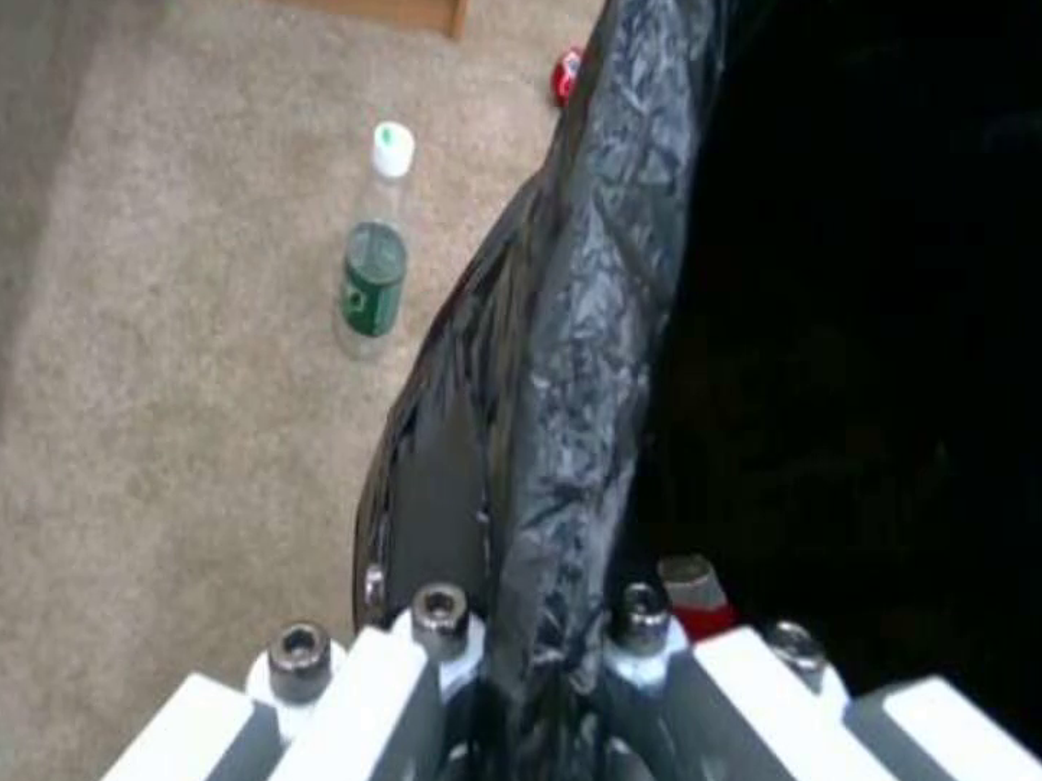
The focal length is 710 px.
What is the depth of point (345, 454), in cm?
62.8
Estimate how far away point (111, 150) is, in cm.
72.3
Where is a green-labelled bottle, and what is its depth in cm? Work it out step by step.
Position in the image: (374, 262)
Edges: (349, 235), (407, 244)
Span in pixels = sqrt((407 - 349)**2 + (244 - 235)**2) = 59 px
True span ~ 5.2 cm
Distance from the camera = focal length * true span / span in pixels = 710 * 5.2 / 59 = 62.6 cm
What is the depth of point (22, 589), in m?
0.506
